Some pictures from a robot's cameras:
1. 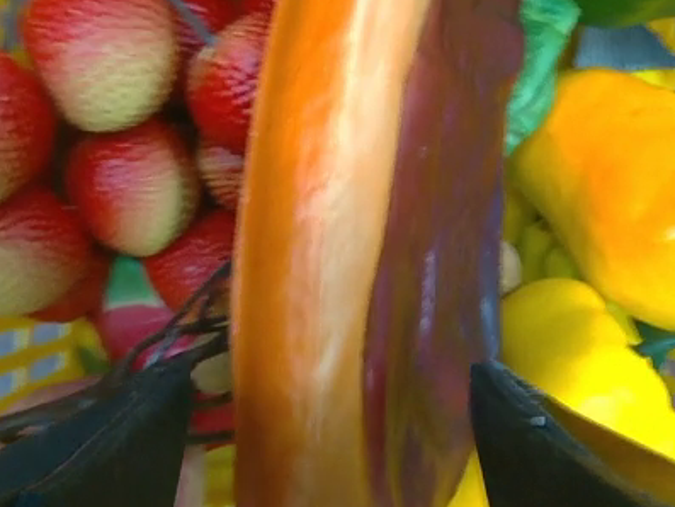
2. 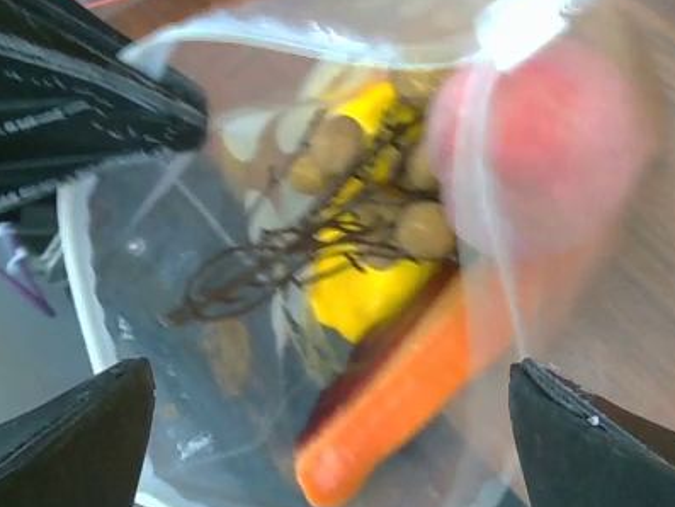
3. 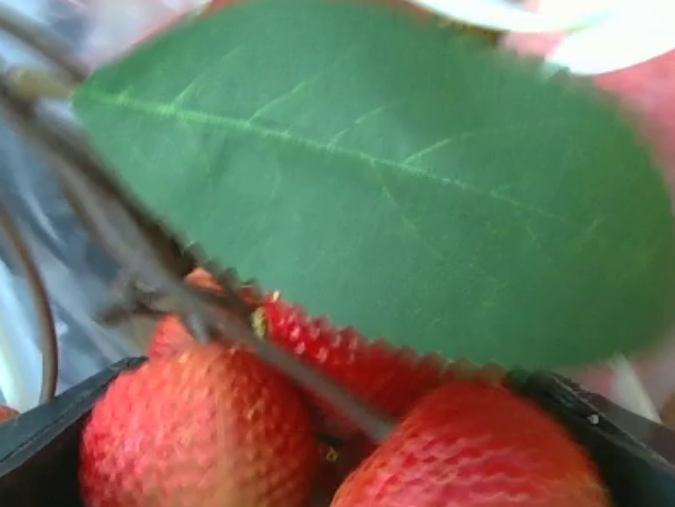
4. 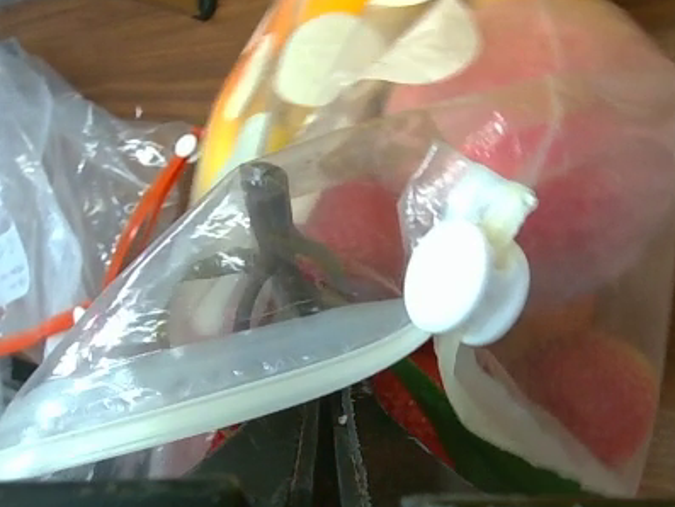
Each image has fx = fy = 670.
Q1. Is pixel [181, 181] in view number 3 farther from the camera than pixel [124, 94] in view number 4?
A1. no

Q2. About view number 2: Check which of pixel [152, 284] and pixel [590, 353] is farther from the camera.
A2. pixel [590, 353]

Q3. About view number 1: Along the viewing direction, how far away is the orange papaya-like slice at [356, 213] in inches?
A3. 4.3 inches

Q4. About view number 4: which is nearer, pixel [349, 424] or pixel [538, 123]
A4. pixel [349, 424]

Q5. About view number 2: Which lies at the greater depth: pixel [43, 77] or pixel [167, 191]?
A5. pixel [167, 191]

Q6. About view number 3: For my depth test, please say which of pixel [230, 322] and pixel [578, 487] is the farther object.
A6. pixel [230, 322]

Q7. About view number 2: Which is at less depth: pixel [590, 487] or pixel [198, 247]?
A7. pixel [590, 487]

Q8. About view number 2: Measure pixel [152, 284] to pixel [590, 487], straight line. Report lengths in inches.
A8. 6.0 inches

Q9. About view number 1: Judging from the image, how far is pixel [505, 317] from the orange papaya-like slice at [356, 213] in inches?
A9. 4.5 inches

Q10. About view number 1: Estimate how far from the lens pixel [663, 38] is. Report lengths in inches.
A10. 11.6 inches

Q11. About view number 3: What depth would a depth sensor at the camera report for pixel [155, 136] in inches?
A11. 3.3 inches

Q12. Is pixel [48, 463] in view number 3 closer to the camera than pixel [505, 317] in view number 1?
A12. yes

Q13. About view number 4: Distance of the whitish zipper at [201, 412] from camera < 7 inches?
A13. yes

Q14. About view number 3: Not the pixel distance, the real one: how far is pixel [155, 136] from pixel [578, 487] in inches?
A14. 2.8 inches

